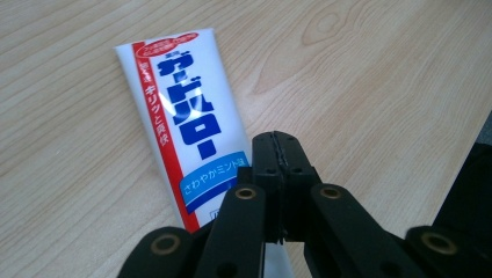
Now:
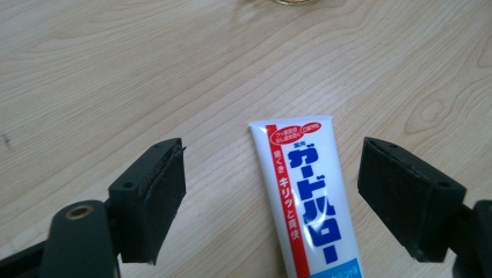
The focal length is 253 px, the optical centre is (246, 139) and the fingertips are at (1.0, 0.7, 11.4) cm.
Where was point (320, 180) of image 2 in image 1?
[196, 81]
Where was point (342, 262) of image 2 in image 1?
[223, 155]
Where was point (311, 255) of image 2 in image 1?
[183, 154]
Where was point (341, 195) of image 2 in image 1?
[223, 91]
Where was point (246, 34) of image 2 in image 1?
out of view
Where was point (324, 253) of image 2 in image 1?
[199, 149]
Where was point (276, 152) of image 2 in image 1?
[143, 64]
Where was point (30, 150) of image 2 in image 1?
out of view
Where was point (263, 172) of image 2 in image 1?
[130, 88]
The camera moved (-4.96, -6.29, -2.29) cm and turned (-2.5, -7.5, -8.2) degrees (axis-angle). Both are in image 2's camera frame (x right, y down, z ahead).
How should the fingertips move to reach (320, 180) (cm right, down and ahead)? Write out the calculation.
In image 1: (196, 81)
Lens distortion: small
Corrected for the turn = (196, 81) rotated by (2.5, 7.5, 8.2) degrees = (239, 66)
Disparity in y = 66 - 180 = -114 px
Pixels from centre = 66 - 139 = -73 px
Depth = (focal length · move down - pixels from centre · move ahead) / disparity = (253 · (-6.29) - (-73) · (-2.29)) / (-114) = (-1591.37 - 167.17) / (-114) = -1758.54 / (-114) = 15.4 cm
Right of the camera = (x - centre x) · depth / focal length = (320 - 246) · 15.4 / 253 = 4.5 cm
Down from the camera = (y - centre y) · depth / focal length = (180 - 139) · 15.4 / 253 = 2.5 cm
From the fingertips = (right, down, depth) - fingertips = (4.5, 2.5, 15.4) - (1.0, 0.7, 11.4) = (3.5, 1.8, 4.0) cm
If I closed now, would that point be between the fingertips? no
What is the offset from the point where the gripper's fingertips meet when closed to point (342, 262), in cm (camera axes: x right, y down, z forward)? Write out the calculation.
In image 1: (223, 155)
Lens distortion: small
Corrected for the turn = (223, 155) rotated by (2.5, 7.5, 8.2) degrees = (255, 143)
Disparity in y = 143 - 262 = -119 px
Pixels from centre = 143 - 139 = 4 px
Depth = (focal length · move down - pixels from centre · move ahead) / disparity = (253 · (-6.29) - 4 · (-2.29)) / (-119) = (-1591.37 - (-9.16)) / (-119) = -1582.21 / (-119) = 13.3 cm
Right of the camera = (x - centre x) · depth / focal length = (342 - 246) · 13.3 / 253 = 5.0 cm
Down from the camera = (y - centre y) · depth / focal length = (262 - 139) · 13.3 / 253 = 6.5 cm
From the fingertips = (right, down, depth) - fingertips = (5.0, 6.5, 13.3) - (1.0, 0.7, 11.4) = (4.0, 5.8, 1.9) cm
If I closed now, would that point be between the fingertips? no
